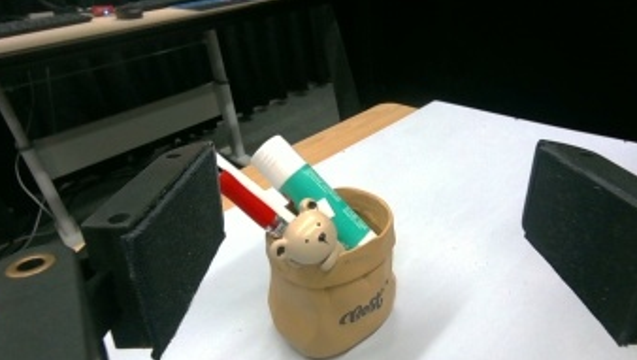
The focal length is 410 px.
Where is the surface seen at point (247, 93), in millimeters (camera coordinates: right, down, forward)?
(-407, -505, 2421)

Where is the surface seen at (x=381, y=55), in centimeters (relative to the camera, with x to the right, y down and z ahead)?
(22.4, -43.7, 142.9)

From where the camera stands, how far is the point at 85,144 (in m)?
1.572

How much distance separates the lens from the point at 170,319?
8.2cm

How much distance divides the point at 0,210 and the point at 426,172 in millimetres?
1612

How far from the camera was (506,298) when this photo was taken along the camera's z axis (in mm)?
273

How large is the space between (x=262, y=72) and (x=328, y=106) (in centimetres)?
43.6

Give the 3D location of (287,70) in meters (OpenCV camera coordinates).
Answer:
(-0.188, -0.679, 2.568)

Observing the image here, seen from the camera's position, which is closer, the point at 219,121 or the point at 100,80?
the point at 100,80

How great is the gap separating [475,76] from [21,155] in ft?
4.745

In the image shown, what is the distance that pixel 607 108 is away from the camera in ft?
2.561

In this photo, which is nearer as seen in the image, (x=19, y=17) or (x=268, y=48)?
(x=19, y=17)

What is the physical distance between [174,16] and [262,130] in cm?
107.1

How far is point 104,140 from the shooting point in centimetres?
161.2

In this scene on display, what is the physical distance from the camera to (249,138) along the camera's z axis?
2.190m

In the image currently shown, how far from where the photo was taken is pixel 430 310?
0.274 m

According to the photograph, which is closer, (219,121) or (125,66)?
(125,66)

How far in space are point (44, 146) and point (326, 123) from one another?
1261mm

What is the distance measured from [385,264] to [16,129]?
1.514 m

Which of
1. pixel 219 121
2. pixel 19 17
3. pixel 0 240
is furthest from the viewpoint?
pixel 219 121

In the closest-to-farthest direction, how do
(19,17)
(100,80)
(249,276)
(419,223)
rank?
(249,276), (419,223), (19,17), (100,80)

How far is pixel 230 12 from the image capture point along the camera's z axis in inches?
47.80

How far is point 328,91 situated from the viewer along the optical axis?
2721mm
